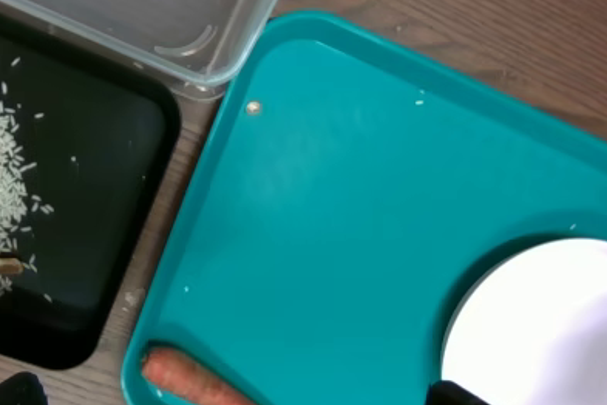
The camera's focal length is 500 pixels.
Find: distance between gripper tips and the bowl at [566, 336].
38.3 cm
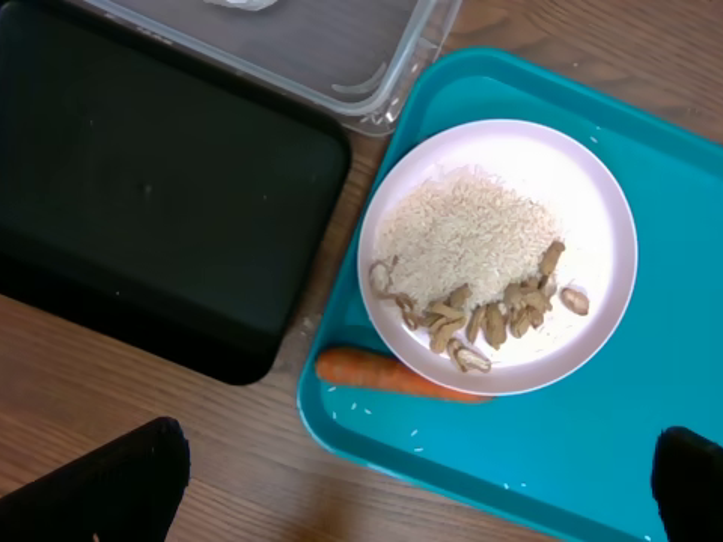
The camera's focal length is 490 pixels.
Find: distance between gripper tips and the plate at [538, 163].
26.8 cm
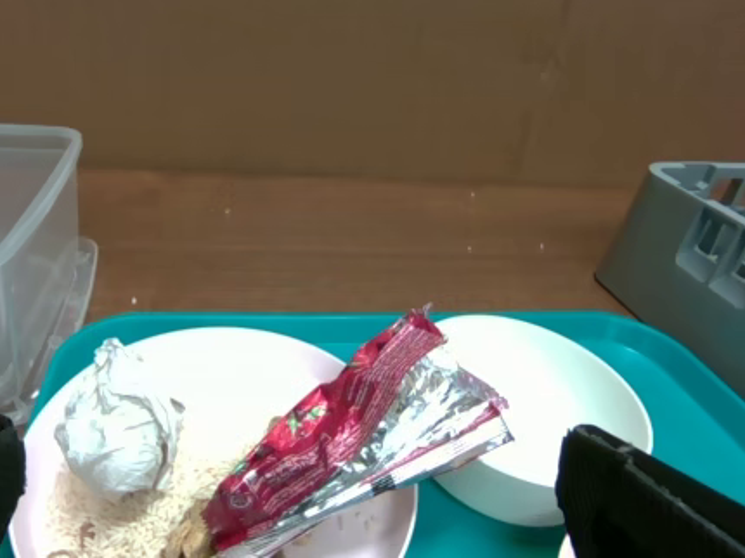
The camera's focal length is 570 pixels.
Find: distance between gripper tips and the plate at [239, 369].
24.1 cm
